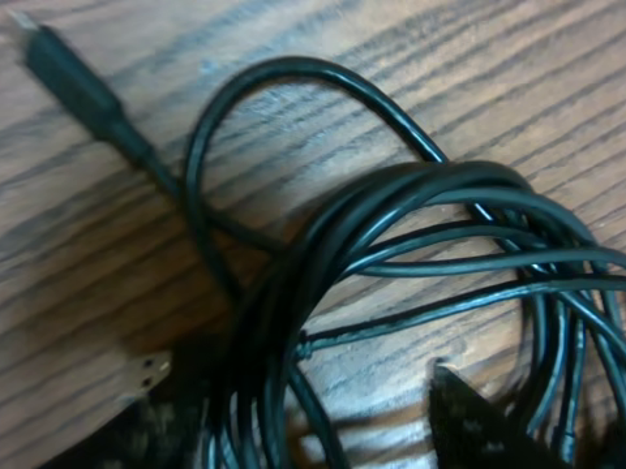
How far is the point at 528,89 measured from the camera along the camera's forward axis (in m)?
0.126

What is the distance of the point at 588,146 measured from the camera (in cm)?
13.2

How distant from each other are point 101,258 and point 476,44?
12.0cm

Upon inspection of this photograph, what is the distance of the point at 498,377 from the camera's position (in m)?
0.137

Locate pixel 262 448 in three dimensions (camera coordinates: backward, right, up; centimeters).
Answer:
(-10.6, -1.2, -5.4)

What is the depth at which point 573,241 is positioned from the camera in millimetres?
119

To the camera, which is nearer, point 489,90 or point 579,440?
point 489,90

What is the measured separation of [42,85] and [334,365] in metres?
0.106

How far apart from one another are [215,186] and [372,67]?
5.4 centimetres

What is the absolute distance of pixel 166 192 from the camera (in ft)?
0.364

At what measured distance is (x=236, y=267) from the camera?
0.117 meters

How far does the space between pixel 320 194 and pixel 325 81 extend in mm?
31

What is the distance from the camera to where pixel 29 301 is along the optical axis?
0.109 metres

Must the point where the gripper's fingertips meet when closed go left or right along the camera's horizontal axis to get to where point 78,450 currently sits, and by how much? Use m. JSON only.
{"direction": "left", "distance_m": 0.033}

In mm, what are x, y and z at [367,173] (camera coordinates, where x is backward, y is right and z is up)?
(-120, 15, 17)

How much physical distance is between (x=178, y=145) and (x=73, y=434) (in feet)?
0.272

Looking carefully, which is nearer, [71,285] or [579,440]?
[71,285]

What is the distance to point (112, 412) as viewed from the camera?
0.116 metres

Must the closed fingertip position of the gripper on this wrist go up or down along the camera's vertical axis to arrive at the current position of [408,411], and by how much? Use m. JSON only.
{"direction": "down", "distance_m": 0.022}

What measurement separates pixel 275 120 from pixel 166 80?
0.029 m

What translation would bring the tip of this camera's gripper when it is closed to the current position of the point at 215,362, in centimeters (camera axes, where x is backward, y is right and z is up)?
(-1.5, -2.7, 0.1)

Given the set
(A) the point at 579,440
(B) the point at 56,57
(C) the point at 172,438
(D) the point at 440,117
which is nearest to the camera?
(C) the point at 172,438

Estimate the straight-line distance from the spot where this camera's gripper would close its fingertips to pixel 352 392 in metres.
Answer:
0.038

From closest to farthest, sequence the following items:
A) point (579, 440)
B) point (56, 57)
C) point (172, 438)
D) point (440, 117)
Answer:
point (172, 438)
point (56, 57)
point (440, 117)
point (579, 440)

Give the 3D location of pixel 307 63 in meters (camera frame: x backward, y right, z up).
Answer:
(-0.111, -0.001, 0.045)

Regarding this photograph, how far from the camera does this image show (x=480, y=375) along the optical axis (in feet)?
0.445
